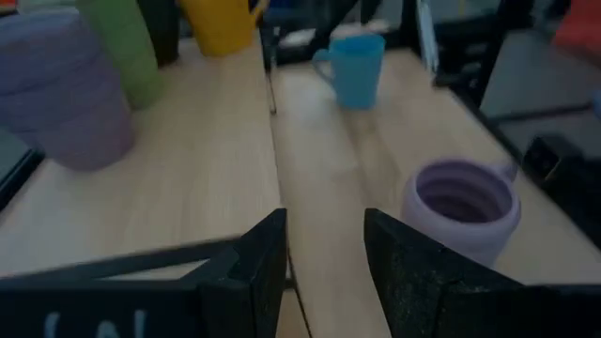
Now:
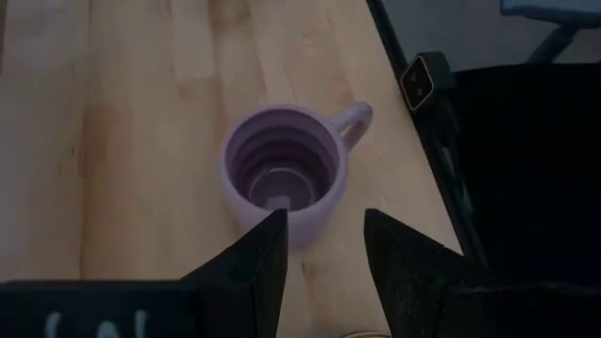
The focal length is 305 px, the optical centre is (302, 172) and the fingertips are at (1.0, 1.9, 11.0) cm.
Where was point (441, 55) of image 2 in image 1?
[560, 137]
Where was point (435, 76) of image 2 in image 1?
[560, 149]
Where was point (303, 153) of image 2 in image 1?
[471, 200]
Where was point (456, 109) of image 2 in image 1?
[592, 175]
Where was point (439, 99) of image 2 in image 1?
[573, 166]
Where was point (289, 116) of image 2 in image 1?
[454, 169]
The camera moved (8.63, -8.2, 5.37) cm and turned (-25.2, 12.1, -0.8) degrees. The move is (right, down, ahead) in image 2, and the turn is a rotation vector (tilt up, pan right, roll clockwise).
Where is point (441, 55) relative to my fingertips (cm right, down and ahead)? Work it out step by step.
Same point in image 1: (560, 137)
Lens distortion: small
Without the rotation = (560, 137) rotated by (25.2, -12.1, 0.8) degrees = (494, 4)
Shift in x = 494 − 441 = 53 px
Pixels from centre = 494 − 302 = 192 px
Depth = (focal length × move right − pixels from centre × move ahead) / shift = (305 × 8.63 − 192 × 5.37) / 53 = (2632.15 − 1031.04) / 53 = 1601.11 / 53 = 30.2 cm
Right of the camera = (x − centre x) × depth / focal length = (441 − 302) × 30.2 / 305 = 13.8 cm
Down from the camera = (y − centre y) × depth / focal length = (55 − 172) × 30.2 / 305 = -11.6 cm
Offset = (right, down, depth) − fingertips = (13.8, -11.6, 30.2) − (1.0, 1.9, 11.0) = (12.8, -13.5, 19.2) cm
Would the fingertips close on that exact spot? no
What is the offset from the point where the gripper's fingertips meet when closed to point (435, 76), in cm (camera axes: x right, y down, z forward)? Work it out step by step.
Same point in image 1: (560, 149)
Lens distortion: small
Without the rotation = (560, 149) rotated by (25.2, -12.1, 0.8) degrees = (490, 18)
Shift in y = 18 − 76 = -58 px
Pixels from centre = 18 − 172 = -154 px
Depth = (focal length × move down − pixels from centre × move ahead) / shift = (305 × (-8.2) − (-154) × 5.37) / (-58) = (-2501 − (-826.98)) / (-58) = -1674.02 / (-58) = 28.9 cm
Right of the camera = (x − centre x) × depth / focal length = (435 − 302) × 28.9 / 305 = 12.6 cm
Down from the camera = (y − centre y) × depth / focal length = (76 − 172) × 28.9 / 305 = -9.1 cm
Offset = (right, down, depth) − fingertips = (12.6, -9.1, 28.9) − (1.0, 1.9, 11.0) = (11.6, -11.0, 17.9) cm
Would the fingertips close on that exact spot? no
